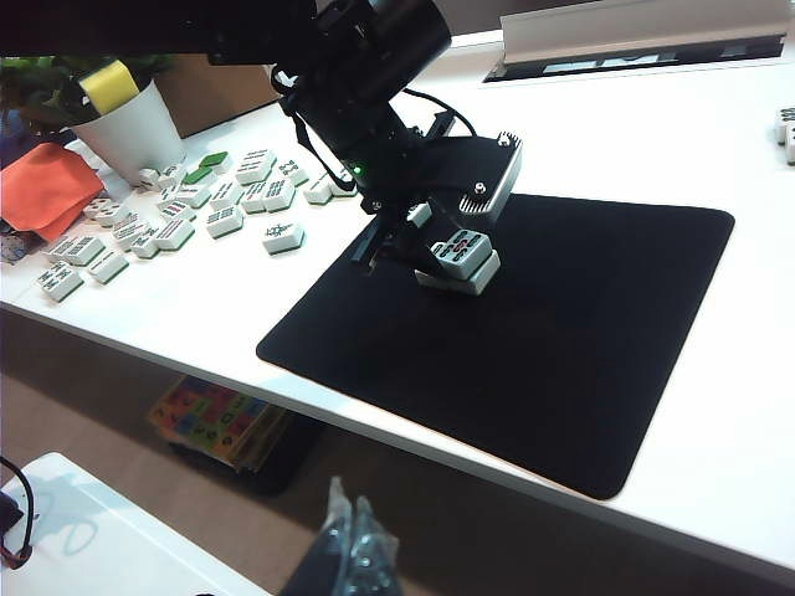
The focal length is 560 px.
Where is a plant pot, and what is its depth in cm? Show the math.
Pixel: (137, 137)
Opposite edges: (102, 157), (170, 119)
Size in the image = √((170 − 102)² + (157 − 119)²) = 78 px
Real size ≈ 13.1 cm
Depth = focal length × real size ÷ size in the image = 560 × 13.1 ÷ 78 = 94.1 cm
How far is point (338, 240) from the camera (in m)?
0.667
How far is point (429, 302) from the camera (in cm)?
52.8
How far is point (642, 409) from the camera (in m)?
0.379
